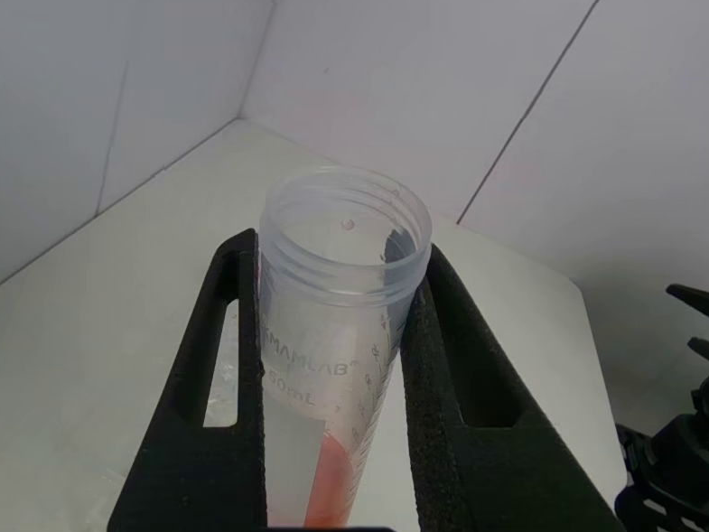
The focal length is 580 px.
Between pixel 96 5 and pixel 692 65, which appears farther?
pixel 692 65

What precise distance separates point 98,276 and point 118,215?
107 mm

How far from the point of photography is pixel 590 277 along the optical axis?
937 millimetres

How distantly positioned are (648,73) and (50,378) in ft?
2.57

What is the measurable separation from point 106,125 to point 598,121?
643 mm

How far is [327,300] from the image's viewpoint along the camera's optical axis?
0.348 ft

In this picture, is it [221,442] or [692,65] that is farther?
[692,65]

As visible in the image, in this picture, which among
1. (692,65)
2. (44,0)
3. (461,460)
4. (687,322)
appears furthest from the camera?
(687,322)

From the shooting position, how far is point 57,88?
409 mm

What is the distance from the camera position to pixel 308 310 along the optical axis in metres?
0.11

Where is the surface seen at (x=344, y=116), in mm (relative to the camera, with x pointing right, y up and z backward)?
(-18, 228, -894)

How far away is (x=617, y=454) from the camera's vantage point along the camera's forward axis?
639mm

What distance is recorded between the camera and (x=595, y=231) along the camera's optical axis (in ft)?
2.96

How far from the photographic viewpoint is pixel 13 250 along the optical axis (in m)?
0.45

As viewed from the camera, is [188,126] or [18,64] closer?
[18,64]

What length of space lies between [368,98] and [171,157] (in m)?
0.32

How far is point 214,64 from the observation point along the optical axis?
708mm

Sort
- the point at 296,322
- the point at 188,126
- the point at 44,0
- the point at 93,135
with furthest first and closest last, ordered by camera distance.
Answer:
the point at 188,126, the point at 93,135, the point at 44,0, the point at 296,322

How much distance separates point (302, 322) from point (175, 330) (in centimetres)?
42.9

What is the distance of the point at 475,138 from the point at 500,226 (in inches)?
5.64

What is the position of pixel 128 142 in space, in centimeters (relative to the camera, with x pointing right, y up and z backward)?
(-23.2, 12.7, -57.3)

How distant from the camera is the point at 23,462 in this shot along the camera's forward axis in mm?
357

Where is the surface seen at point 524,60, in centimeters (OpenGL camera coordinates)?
(22.2, 27.5, -81.3)
